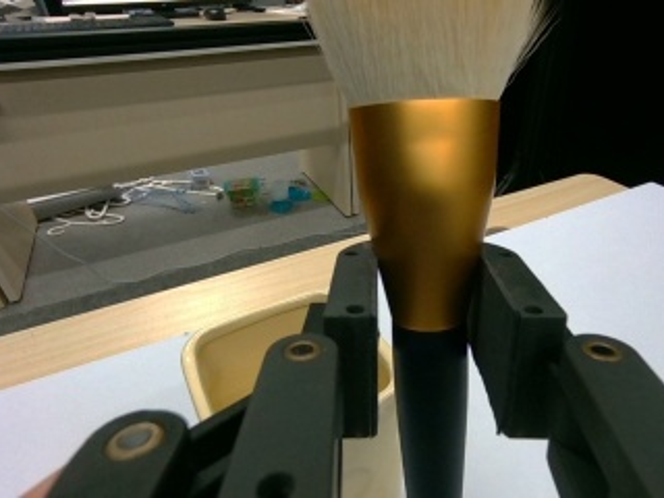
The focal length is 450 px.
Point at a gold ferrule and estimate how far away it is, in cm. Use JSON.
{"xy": [422, 140], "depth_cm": 7.4}
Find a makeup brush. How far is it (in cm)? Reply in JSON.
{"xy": [426, 57], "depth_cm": 7.1}
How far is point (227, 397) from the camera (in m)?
0.226
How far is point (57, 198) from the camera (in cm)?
182.4
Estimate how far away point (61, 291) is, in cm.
145.1
